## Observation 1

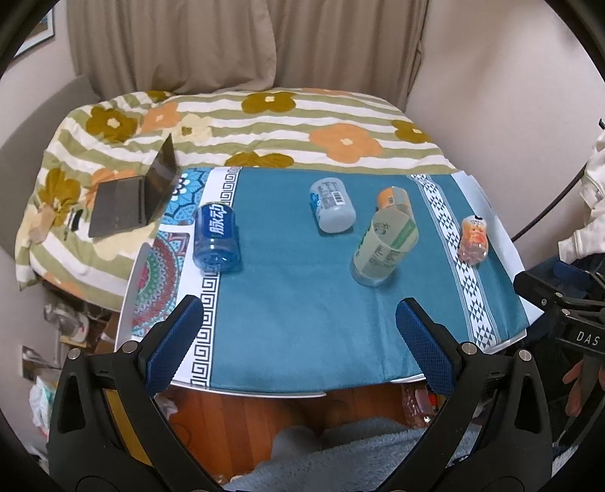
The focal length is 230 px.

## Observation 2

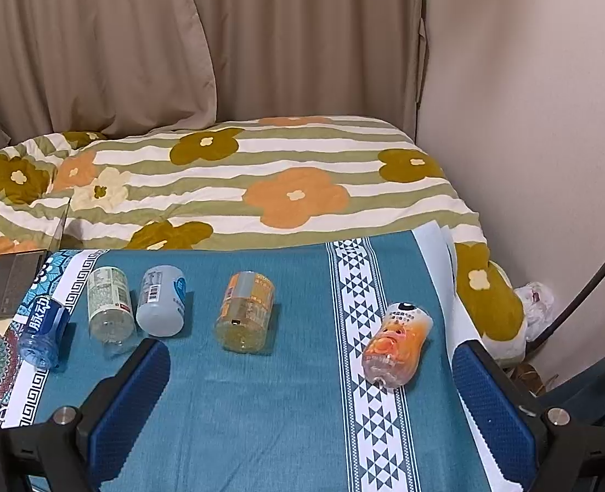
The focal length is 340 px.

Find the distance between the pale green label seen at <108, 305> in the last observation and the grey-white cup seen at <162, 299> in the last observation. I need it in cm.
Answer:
The distance is about 7.3 centimeters.
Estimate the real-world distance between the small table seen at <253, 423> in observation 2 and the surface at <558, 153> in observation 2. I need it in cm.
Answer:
Straight line: 85.6 centimeters.
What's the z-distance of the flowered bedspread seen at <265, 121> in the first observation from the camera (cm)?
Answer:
91.3 centimeters.
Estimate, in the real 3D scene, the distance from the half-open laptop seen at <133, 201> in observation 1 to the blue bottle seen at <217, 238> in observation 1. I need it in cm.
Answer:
approx 58.6 centimeters
